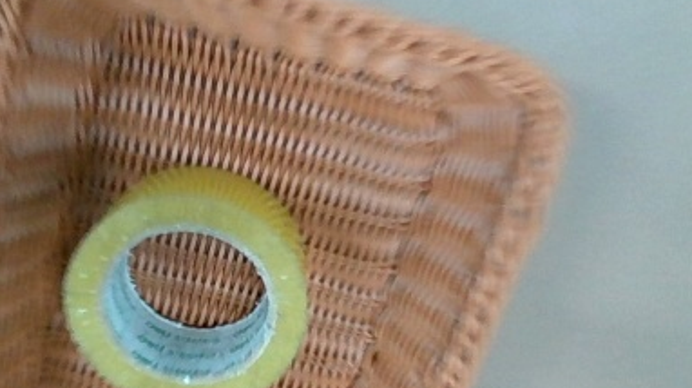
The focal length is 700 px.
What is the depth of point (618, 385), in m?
0.382
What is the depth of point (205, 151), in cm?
33.9
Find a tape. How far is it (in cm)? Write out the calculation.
Position in the image: (169, 363)
Endpoints: (64, 288), (305, 288)
Span in pixels = 305 − 64 = 241 px
Real span ≈ 11.0 cm
Depth = focal length × real span ÷ span in pixels = 700 × 11.0 ÷ 241 = 32.0 cm
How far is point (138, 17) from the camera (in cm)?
31.8
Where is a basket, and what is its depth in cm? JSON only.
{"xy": [408, 140], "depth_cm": 33.6}
